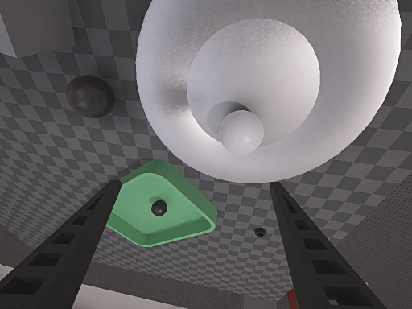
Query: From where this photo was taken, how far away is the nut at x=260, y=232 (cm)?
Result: 31
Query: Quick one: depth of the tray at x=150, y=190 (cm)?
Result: 30
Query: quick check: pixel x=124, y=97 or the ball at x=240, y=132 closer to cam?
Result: ball at x=240, y=132
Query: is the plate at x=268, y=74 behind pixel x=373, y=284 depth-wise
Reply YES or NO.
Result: NO
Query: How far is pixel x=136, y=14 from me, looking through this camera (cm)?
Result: 16
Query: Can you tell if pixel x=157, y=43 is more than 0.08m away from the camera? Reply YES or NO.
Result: YES
